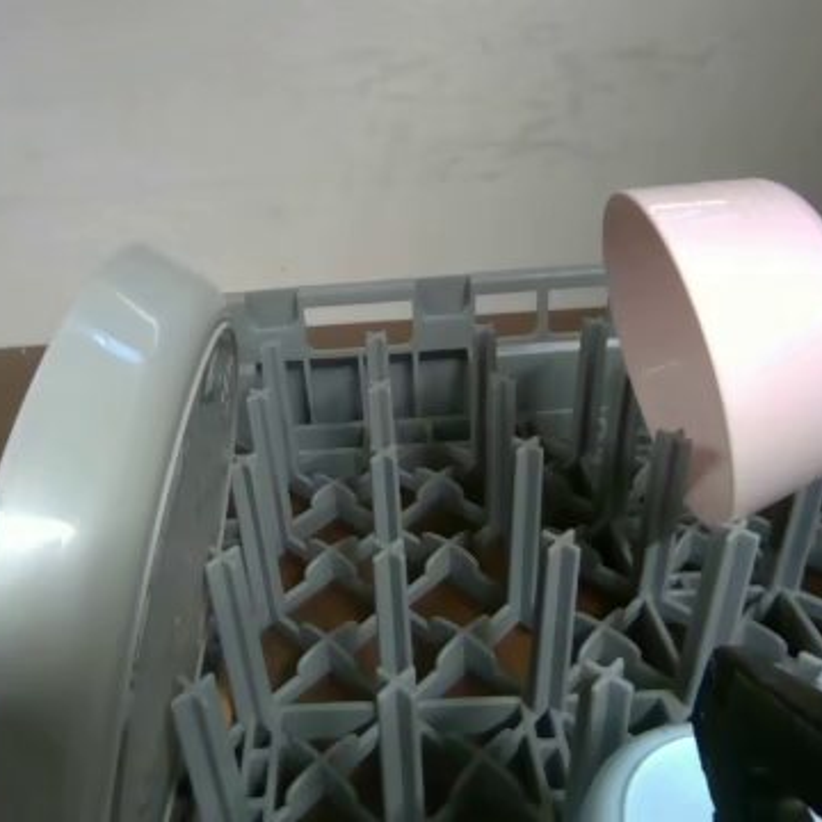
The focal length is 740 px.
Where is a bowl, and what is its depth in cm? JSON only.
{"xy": [747, 343], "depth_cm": 20.6}
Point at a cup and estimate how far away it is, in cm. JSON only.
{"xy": [645, 786], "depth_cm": 15.2}
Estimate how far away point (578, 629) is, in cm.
29.8
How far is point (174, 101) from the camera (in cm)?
56.0
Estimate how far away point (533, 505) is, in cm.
29.1
